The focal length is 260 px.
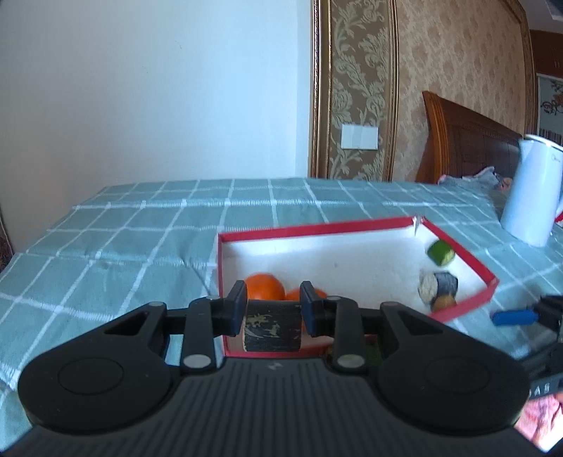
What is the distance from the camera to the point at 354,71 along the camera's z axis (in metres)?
0.800

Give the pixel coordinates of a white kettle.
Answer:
(531, 190)

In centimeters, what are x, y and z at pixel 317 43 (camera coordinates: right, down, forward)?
(14.1, -58.8, 70.8)

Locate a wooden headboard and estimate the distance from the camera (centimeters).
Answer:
(468, 141), 109.1 centimeters

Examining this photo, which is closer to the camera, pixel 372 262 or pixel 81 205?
pixel 372 262

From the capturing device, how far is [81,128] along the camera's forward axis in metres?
0.646

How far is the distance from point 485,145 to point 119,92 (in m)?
1.857

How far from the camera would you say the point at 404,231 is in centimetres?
38.3

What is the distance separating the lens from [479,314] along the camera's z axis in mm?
222

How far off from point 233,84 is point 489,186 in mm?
1375

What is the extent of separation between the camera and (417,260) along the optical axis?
32.8cm

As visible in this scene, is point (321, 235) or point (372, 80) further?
point (372, 80)

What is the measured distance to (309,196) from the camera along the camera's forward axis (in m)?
0.559

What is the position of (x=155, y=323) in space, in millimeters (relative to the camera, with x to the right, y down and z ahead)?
(-40, 34, 78)

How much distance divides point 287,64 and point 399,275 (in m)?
0.803

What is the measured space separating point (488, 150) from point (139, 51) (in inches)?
73.56

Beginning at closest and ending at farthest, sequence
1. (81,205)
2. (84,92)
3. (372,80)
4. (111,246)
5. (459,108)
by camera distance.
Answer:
(111,246), (81,205), (84,92), (372,80), (459,108)

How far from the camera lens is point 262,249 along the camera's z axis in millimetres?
340

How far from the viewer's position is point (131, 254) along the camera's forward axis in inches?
13.04
